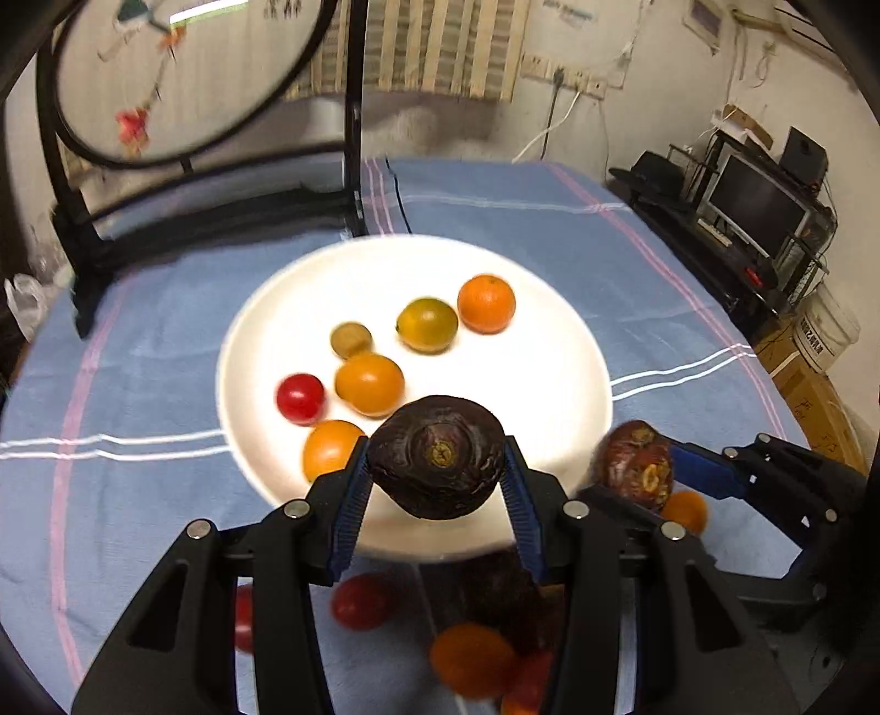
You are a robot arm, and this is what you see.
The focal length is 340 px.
Q: Out of the glossy red tomato @ column 301, row 398 and the dark wrinkled fruit @ column 435, row 455, which is the smaller object in actual size?
A: The glossy red tomato.
Q: i need to know: does the dark wrinkled fruit @ column 435, row 455 go farther from the camera or closer to the camera when it's moved to the glossy red tomato @ column 301, row 398?
A: Farther.
Q: The glossy red tomato @ column 301, row 398 is fixed in place; which horizontal direction should the dark wrinkled fruit @ column 435, row 455 be shifted to reach it?
A: Left.
Q: Going by the photo, to move the white oval plate @ column 539, row 373 to where the glossy red tomato @ column 301, row 398 is, would you go right or left?
A: Left.
